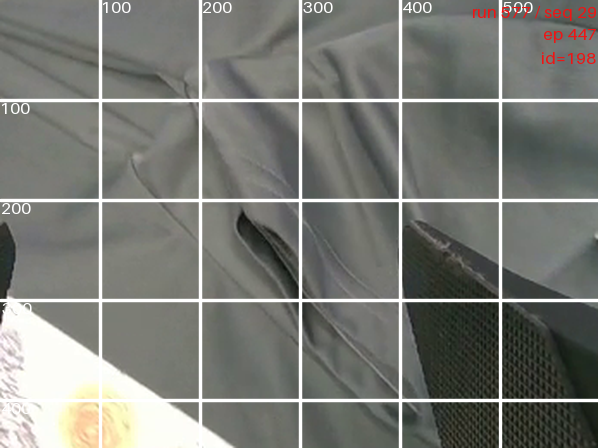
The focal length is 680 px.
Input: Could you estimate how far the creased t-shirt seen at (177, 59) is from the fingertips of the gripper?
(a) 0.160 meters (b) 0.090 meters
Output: a
